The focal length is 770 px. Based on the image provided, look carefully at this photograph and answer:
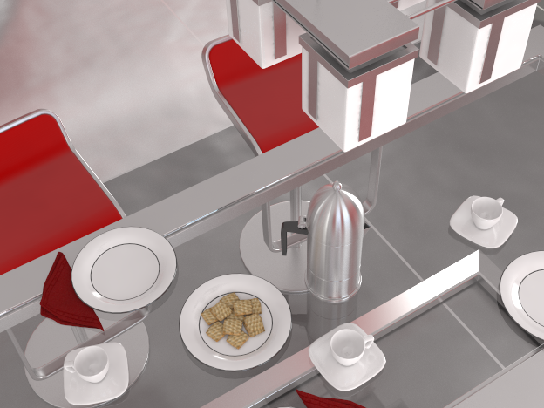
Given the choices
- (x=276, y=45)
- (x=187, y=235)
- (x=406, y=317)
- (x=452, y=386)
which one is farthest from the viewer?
(x=187, y=235)

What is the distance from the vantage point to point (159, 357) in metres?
1.45

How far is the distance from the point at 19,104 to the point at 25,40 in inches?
18.8

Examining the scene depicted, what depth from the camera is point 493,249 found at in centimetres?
159

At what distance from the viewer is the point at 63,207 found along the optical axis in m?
2.05

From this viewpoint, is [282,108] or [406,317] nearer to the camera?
[406,317]

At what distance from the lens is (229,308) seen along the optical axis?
4.94 feet

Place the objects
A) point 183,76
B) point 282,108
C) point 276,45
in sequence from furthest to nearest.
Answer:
1. point 183,76
2. point 282,108
3. point 276,45

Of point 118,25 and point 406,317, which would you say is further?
point 118,25

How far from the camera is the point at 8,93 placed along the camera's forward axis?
3.49 meters

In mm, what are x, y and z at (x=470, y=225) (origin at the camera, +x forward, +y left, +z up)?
(1626, -411, -43)

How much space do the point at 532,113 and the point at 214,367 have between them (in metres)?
0.98

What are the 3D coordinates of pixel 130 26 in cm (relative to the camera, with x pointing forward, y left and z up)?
(379, 71, 88)

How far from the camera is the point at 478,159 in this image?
176 cm

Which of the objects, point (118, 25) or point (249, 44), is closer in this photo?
point (249, 44)

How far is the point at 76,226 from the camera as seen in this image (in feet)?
6.58

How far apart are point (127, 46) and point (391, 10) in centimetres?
293

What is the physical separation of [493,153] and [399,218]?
0.97 feet

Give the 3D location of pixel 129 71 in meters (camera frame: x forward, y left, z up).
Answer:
(3.56, 0.67, 0.62)

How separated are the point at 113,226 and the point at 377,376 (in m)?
0.64

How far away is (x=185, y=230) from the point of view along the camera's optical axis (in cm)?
165

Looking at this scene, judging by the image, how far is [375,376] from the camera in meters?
1.42

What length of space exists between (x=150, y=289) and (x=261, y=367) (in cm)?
28
